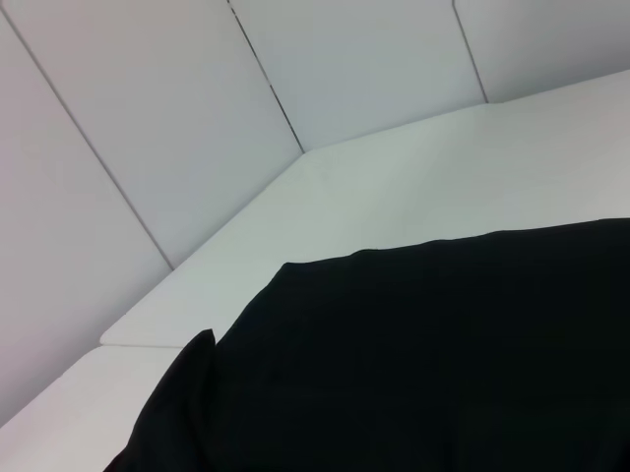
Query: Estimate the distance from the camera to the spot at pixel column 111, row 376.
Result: Roughly 28.9 inches from the viewpoint.
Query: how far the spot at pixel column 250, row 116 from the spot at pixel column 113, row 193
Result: 12.2 inches or so.
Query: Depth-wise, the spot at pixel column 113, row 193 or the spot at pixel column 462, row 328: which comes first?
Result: The spot at pixel column 462, row 328 is in front.
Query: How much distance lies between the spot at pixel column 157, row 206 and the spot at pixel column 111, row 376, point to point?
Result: 12.5 inches or so.
